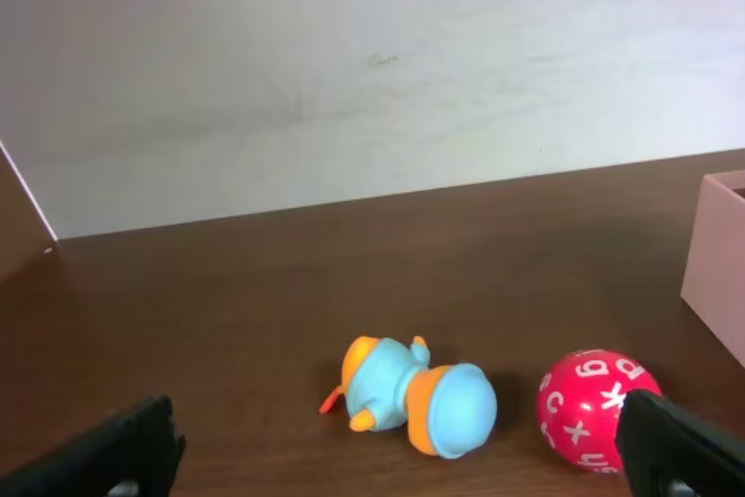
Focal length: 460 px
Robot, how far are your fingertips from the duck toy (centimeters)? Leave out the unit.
19.2
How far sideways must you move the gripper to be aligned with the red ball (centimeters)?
right 9.3
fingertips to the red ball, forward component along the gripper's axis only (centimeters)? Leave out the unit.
10.9
